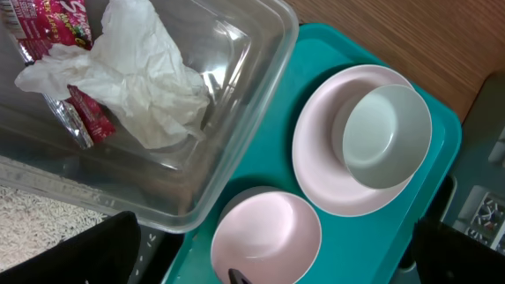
gripper pushed 4.3 inches where it points... still short of the white tissue @ [137, 72]? Yes
What's the depth of the red wrapper @ [48, 11] in this frame? Answer in inches. Reply in plain English. In camera coordinates, the red wrapper @ [48, 11] has a depth of 9 inches.
sideways and vertical correction to aim the gripper at the white tissue @ [137, 72]? Answer in inches. Reply in plain English. To point right at the white tissue @ [137, 72], I need to shift 5 inches to the left and 0 inches up.
Calculate the gripper-frame translation, excluding approach, that aligns the gripper with the red wrapper @ [48, 11]. Answer in inches. Reply in plain English. The in-plane displacement between the gripper axis and the red wrapper @ [48, 11] amounts to 7 inches to the left and 2 inches up.
